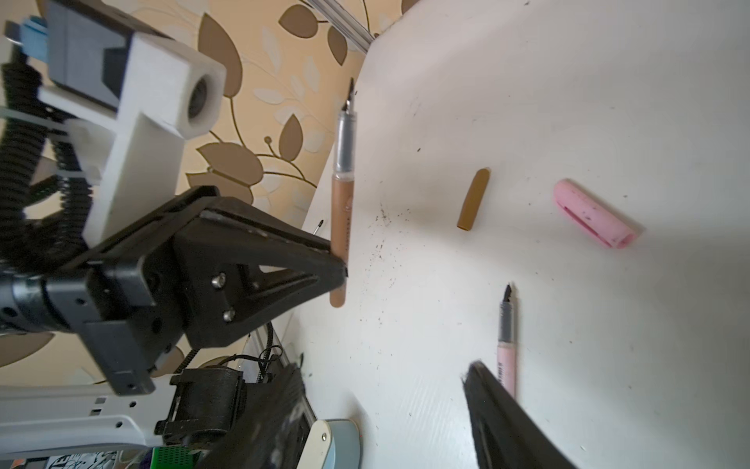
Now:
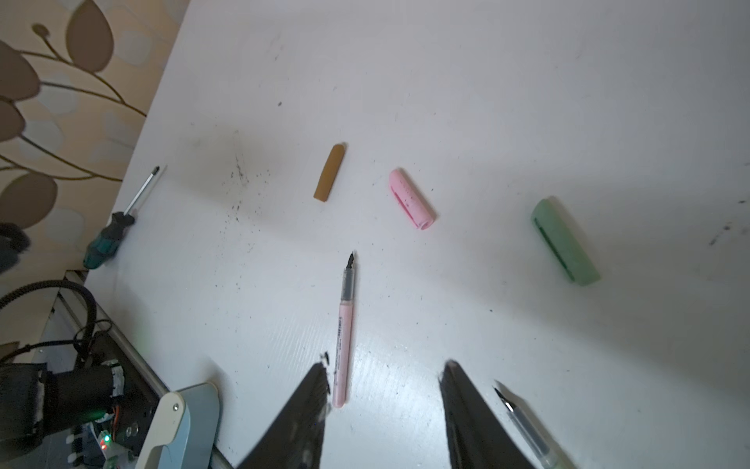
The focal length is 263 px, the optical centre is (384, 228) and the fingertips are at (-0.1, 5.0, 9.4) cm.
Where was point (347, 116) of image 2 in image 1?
[490, 142]
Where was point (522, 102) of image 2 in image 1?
out of view
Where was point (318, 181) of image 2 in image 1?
[461, 210]
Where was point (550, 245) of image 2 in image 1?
out of view
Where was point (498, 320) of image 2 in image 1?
out of view
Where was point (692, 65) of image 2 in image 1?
out of view
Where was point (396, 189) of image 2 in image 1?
[566, 202]
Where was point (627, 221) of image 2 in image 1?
out of view
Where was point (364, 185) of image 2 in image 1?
[518, 206]
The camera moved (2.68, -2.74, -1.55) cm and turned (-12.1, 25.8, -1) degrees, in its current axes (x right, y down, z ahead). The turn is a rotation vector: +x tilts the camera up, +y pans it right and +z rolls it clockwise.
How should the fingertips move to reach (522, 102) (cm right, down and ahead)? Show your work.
In image 1: out of view, so can't triangulate
Depth by eye ≈ 21.1 cm
Right of the camera ≈ 11.1 cm
Down from the camera ≈ -9.4 cm
Offset = (right, down, depth) − fingertips = (11.1, -9.4, 21.1) − (-0.1, 5.0, 9.4) = (11.2, -14.4, 11.7) cm
Would closing now pinch that exact spot? no
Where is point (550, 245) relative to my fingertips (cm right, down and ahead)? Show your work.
In image 1: out of view, so can't triangulate
Depth by eye ≈ 18.0 cm
Right of the camera = (x − centre x) × depth / focal length = (550 − 384) × 18.0 / 263 = 11.4 cm
Down from the camera = (y − centre y) × depth / focal length = (245 − 228) × 18.0 / 263 = 1.2 cm
Offset = (right, down, depth) − fingertips = (11.4, 1.2, 18.0) − (-0.1, 5.0, 9.4) = (11.5, -3.8, 8.6) cm
Would closing now pinch that exact spot? no
